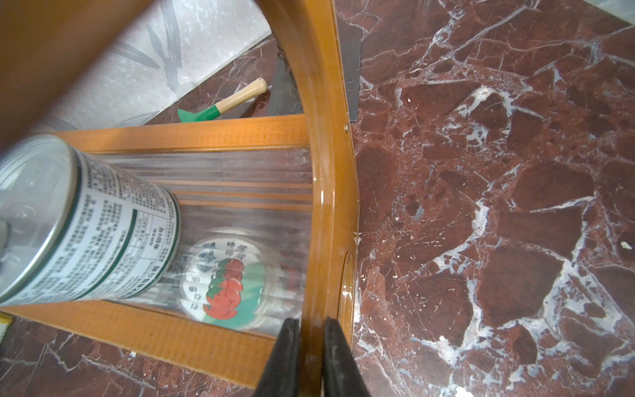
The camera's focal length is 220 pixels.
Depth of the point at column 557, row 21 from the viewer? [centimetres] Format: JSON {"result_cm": 29.1}
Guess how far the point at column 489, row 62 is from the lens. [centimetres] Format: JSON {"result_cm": 29.7}
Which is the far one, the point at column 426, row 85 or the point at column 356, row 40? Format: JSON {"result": "point at column 356, row 40"}
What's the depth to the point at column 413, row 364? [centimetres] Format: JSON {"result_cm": 22.0}
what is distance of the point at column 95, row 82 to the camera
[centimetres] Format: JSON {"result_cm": 39.0}
